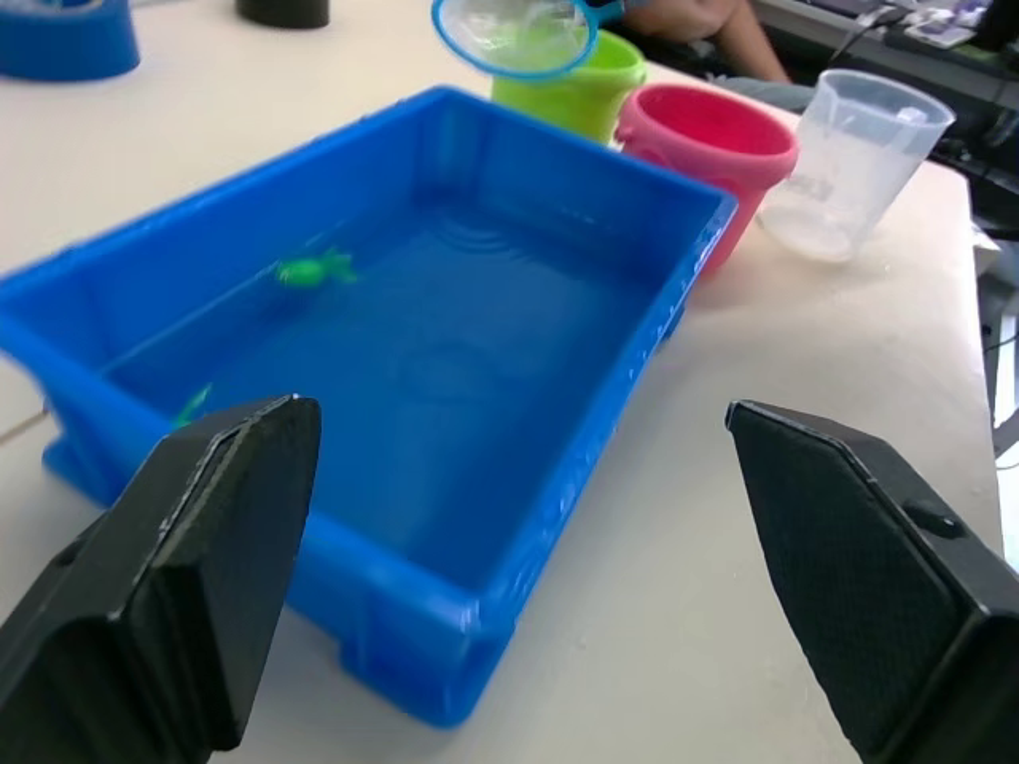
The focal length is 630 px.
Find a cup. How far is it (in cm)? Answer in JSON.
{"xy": [868, 131], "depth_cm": 38.2}
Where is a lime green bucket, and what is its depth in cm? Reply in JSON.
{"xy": [581, 102], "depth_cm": 38.0}
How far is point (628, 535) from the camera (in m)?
0.228
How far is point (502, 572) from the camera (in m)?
0.142
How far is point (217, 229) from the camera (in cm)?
23.6
